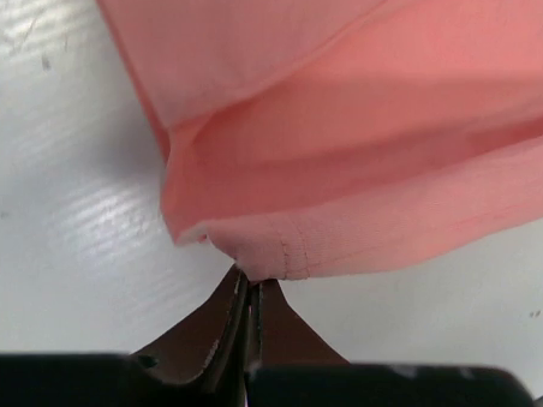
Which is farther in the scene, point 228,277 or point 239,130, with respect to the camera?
point 239,130

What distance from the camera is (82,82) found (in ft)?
0.612

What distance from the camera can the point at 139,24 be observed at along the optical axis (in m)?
0.185

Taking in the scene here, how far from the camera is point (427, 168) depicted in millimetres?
234

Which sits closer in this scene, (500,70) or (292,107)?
(292,107)

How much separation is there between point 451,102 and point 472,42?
2.9 centimetres

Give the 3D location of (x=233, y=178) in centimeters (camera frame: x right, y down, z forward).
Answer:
(-1.7, -1.1, 21.7)

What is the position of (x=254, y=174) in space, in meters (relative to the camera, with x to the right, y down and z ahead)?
(-0.008, -0.013, 0.219)

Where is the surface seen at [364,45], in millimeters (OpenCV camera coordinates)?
(41, -70, 211)

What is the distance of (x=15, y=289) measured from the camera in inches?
8.22

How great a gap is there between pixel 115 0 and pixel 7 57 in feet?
0.150

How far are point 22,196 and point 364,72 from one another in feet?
0.520

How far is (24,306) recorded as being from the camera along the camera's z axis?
21.3cm

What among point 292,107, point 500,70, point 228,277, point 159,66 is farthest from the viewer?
point 500,70

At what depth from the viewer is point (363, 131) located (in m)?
0.226

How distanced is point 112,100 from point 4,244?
0.079 meters

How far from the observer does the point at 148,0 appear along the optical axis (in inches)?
7.19

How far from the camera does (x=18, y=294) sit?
210 mm

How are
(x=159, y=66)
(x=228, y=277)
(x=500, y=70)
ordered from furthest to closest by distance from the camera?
(x=500, y=70)
(x=159, y=66)
(x=228, y=277)

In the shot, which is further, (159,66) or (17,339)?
(17,339)

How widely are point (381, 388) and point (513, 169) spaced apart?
0.780 ft

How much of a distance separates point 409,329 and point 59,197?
210mm

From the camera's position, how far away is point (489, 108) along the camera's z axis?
9.41 inches
